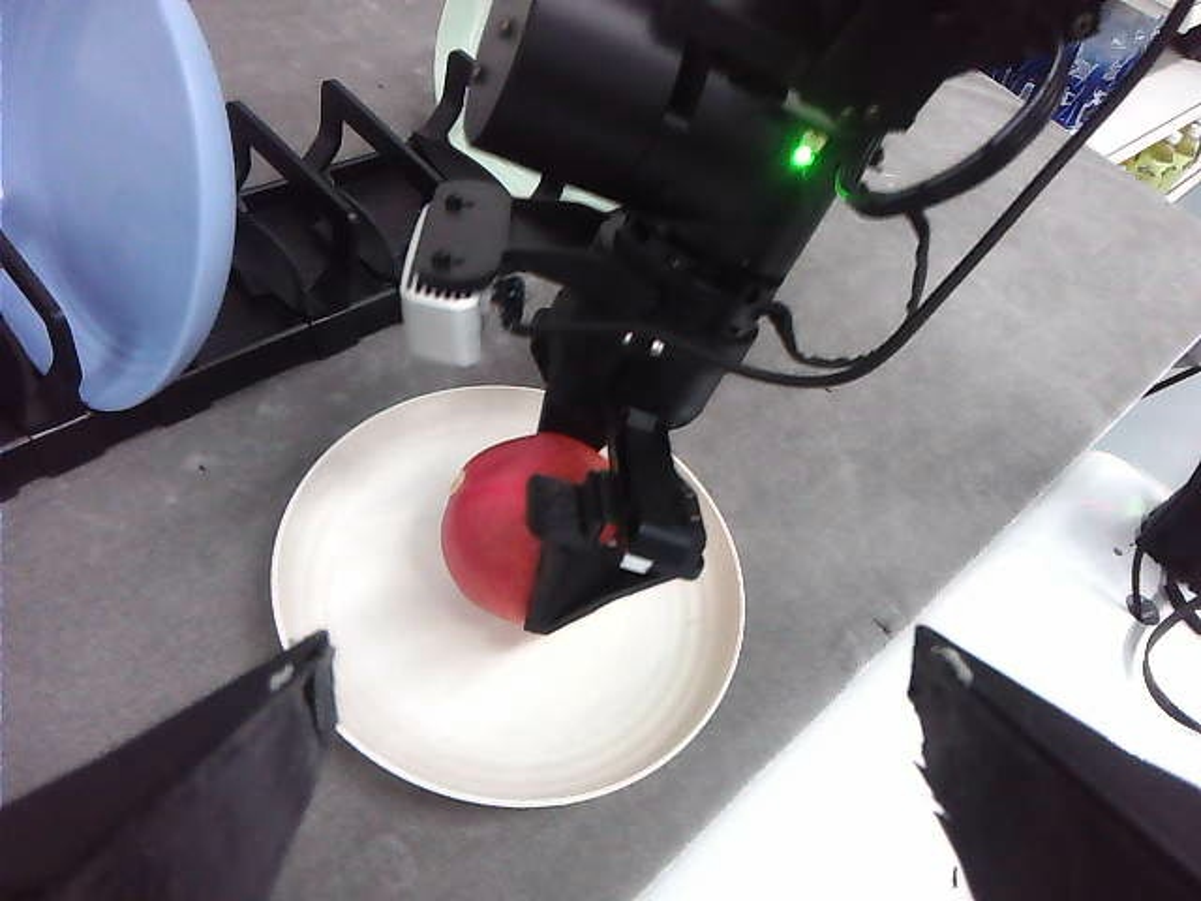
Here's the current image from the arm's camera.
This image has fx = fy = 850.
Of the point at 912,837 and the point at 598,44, the point at 598,44 is higher.
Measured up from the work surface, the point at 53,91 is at 3.8 in.
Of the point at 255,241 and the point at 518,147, the point at 255,241 is lower.
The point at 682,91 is 9.3 in above the work surface.
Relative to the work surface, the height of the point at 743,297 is 7.2 in.
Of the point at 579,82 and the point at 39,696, the point at 579,82 is higher.
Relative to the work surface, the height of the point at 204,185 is 5.5 in.
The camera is 13.6 in above the work surface.
